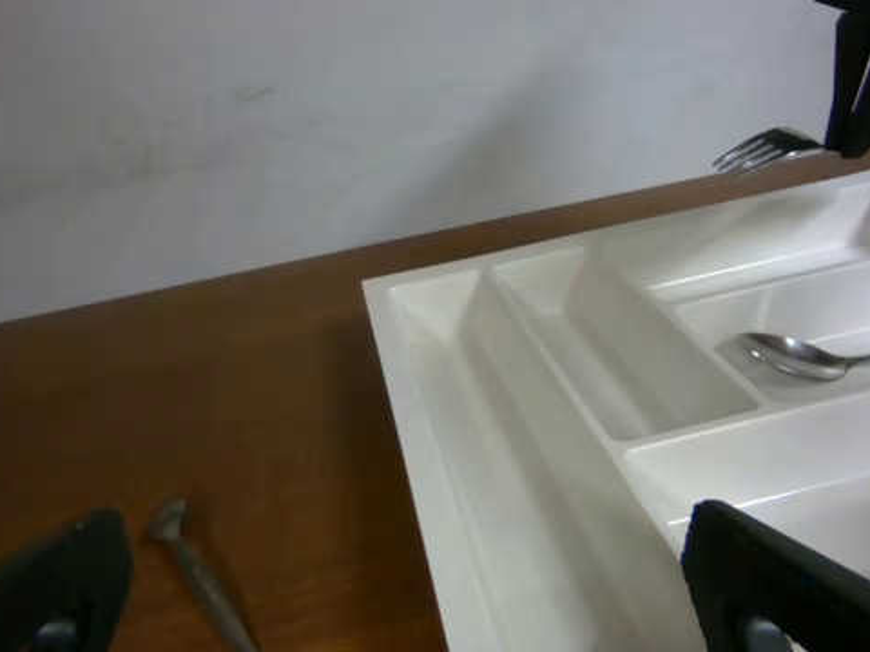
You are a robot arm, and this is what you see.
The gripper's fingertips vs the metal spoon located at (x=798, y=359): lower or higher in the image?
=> Lower.
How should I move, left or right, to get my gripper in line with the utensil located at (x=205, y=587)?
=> left
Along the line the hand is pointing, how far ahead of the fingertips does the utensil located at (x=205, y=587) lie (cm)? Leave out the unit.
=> 13.0
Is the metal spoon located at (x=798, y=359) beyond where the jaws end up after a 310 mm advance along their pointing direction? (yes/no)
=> No.
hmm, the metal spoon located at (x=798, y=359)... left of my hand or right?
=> right
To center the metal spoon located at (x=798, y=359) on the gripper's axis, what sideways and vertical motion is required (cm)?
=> right: 23.8; down: 10.3
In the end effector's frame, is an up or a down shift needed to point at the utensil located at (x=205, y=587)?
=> down
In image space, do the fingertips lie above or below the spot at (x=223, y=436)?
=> Below.
